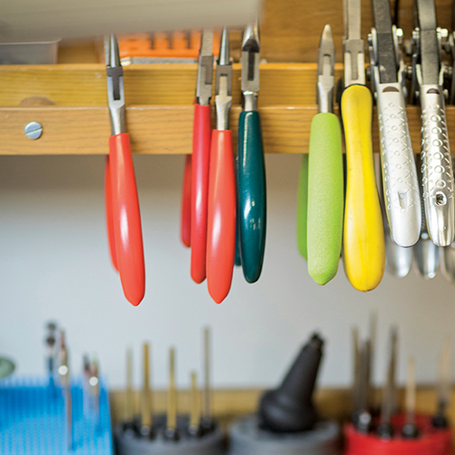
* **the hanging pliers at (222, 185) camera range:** 583 millimetres
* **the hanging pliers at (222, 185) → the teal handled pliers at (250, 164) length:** 17 millimetres
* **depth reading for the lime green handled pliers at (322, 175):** 574 millimetres
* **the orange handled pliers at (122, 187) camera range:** 589 millimetres
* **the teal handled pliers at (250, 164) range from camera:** 586 millimetres
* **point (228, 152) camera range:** 588 millimetres
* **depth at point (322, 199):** 569 millimetres
